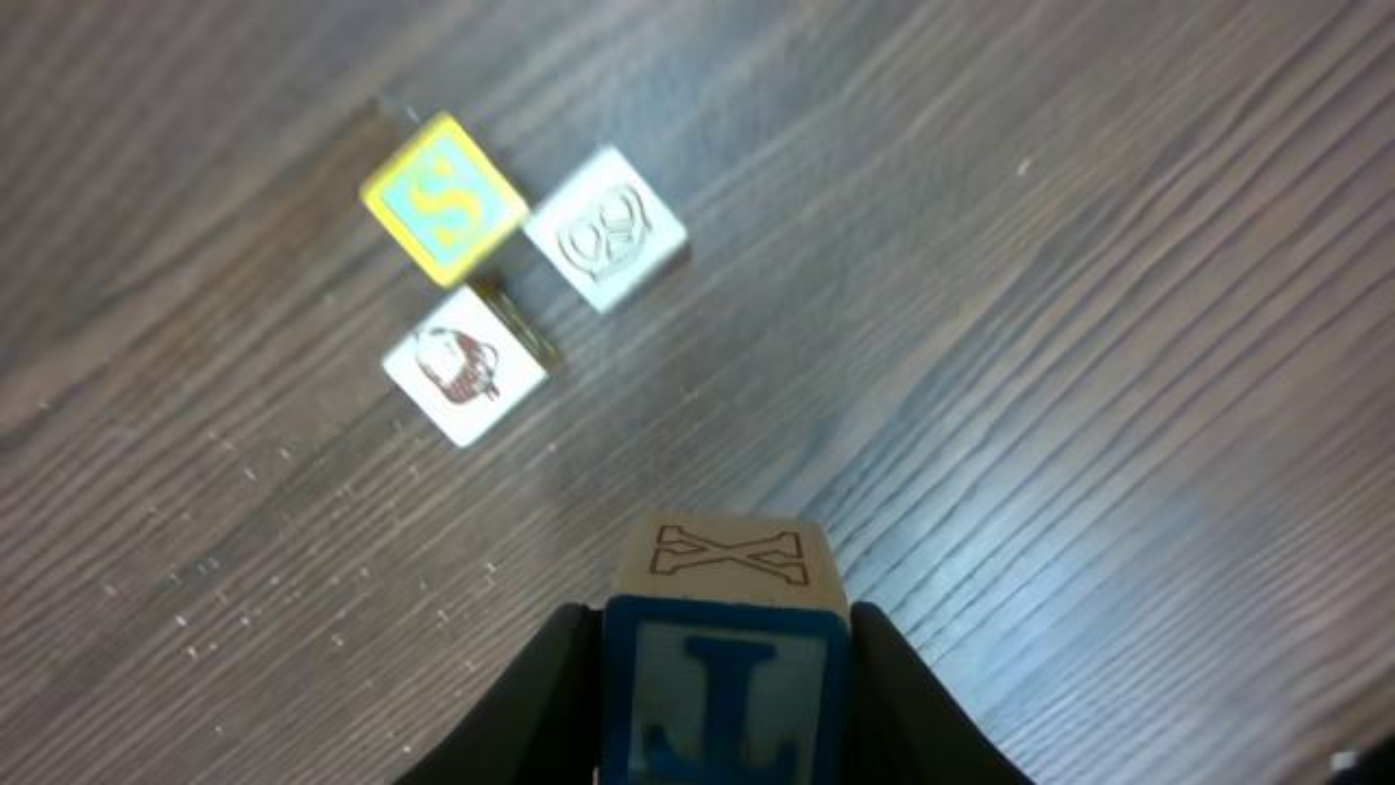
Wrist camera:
(1) what is distance of the white acorn cube seen at [602, 227] to the camera
In centimetres, please.
Solution: about 17.2 cm
(2) How wide do my fingers need to spread to hold the white acorn cube seen at [602, 227], in centimetres?
Solution: about 3.0 cm
(3) Depth of the yellow cube seen at [443, 199] from the viewer, in centimetres?
Solution: about 17.0 cm
(4) Measure the width of the yellow cube seen at [443, 199] from the image. In centimetres, please.
Solution: about 3.1 cm
